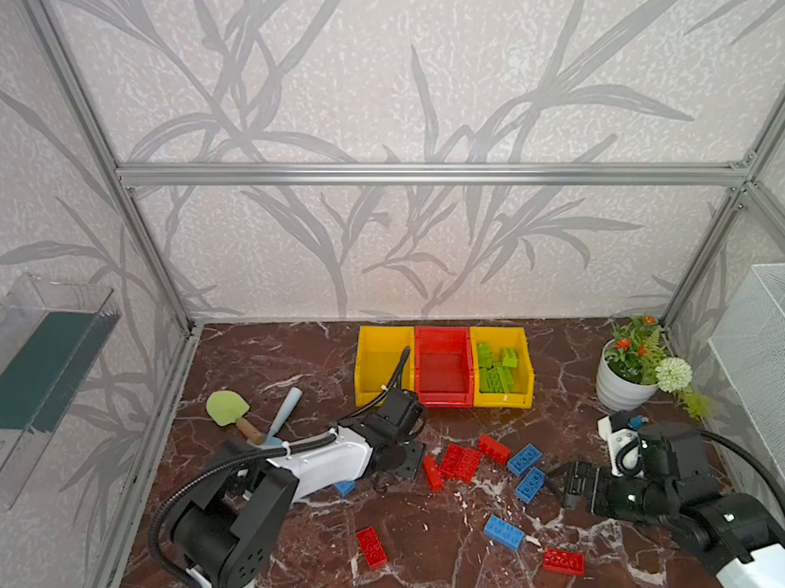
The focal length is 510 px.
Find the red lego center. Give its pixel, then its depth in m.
(459, 462), 0.968 m
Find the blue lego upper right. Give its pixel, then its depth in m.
(519, 463), 0.966 m
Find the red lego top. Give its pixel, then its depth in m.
(490, 447), 0.986 m
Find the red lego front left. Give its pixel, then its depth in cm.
(369, 540), 87.3 cm
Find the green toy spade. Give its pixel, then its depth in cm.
(224, 407), 107.2 cm
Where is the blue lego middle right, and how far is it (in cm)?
(529, 488), 93.4 cm
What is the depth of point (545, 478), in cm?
74.8
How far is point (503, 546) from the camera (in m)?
0.884
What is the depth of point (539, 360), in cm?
116.1
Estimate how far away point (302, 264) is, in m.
1.144
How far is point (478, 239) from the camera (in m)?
1.106
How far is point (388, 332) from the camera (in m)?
1.111
